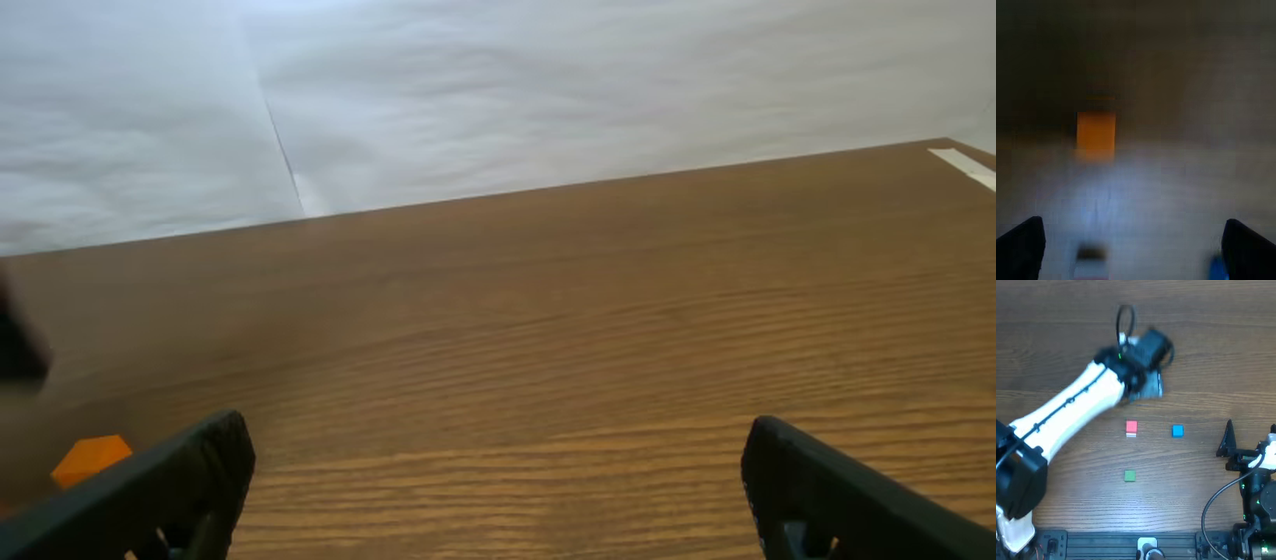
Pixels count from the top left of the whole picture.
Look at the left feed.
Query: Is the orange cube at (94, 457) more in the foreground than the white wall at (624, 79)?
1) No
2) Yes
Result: 2
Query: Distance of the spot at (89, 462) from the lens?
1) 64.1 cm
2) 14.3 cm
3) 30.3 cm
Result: 3
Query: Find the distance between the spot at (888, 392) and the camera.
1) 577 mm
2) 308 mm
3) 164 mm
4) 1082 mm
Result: 2
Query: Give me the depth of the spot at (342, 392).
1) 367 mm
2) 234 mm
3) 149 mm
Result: 1
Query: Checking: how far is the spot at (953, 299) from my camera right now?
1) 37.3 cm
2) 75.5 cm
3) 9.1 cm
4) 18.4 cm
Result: 1
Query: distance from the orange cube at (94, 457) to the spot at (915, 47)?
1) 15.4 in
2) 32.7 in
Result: 2
